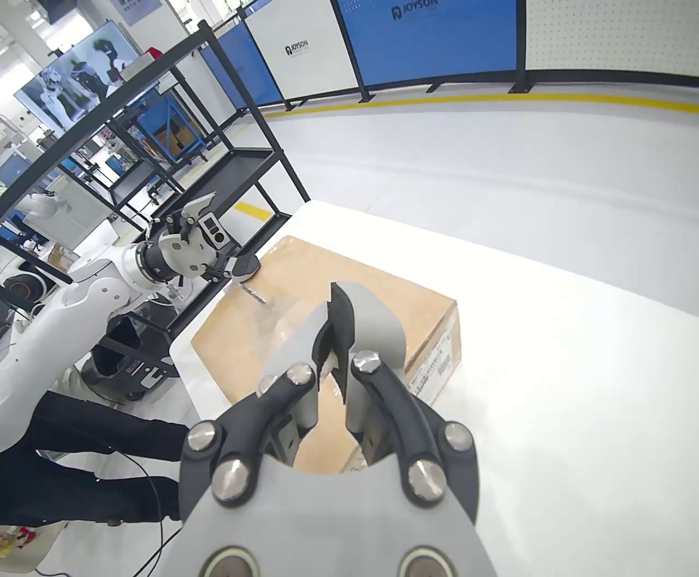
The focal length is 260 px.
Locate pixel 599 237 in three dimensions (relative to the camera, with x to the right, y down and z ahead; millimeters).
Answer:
(986, -203, 988)

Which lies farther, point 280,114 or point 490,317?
point 280,114

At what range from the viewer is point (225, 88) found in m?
3.442

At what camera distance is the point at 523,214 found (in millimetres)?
1169

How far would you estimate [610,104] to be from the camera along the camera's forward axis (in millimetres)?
1344

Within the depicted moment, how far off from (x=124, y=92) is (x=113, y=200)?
1204 mm

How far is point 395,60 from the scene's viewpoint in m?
2.119

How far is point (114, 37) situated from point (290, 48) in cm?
222.0

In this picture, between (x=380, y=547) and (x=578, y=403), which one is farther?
(x=578, y=403)

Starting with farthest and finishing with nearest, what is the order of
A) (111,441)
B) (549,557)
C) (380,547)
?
(111,441) > (549,557) > (380,547)

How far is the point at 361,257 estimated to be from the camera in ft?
1.892

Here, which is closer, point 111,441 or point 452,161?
point 111,441

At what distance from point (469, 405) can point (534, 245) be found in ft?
3.252

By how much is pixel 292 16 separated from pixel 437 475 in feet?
11.293

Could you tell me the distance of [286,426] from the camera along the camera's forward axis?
76mm

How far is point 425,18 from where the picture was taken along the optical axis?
1761mm

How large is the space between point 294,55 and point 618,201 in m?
3.076

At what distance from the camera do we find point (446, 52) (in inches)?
73.51

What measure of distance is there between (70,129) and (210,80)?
3.950 metres

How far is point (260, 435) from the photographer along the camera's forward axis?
66 mm

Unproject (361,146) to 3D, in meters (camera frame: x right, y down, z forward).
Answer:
(0.109, -1.112, 2.037)

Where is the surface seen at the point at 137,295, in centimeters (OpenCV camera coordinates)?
(-33.8, 1.2, 41.3)

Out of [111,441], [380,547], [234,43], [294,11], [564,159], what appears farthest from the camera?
[234,43]
